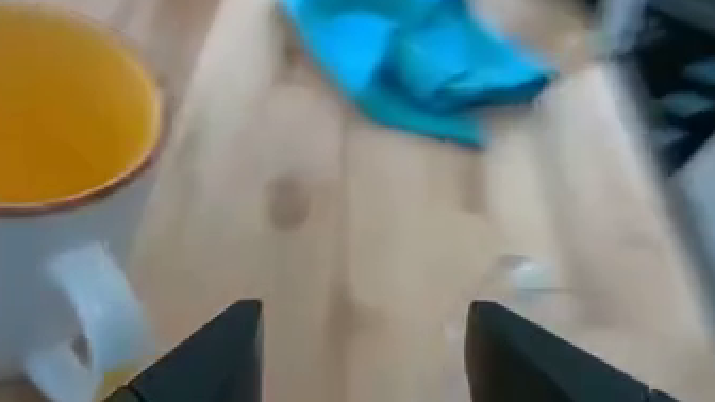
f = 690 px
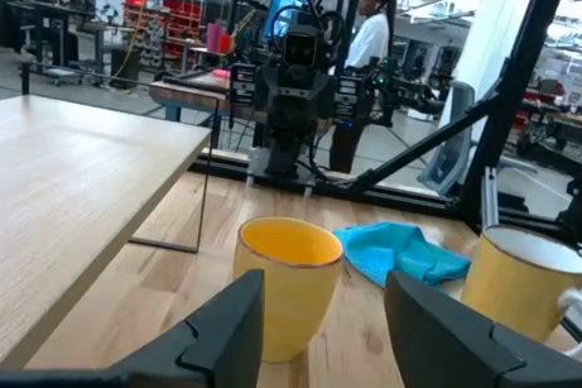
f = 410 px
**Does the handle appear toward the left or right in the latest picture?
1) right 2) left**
1

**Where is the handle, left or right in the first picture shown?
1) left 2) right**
1

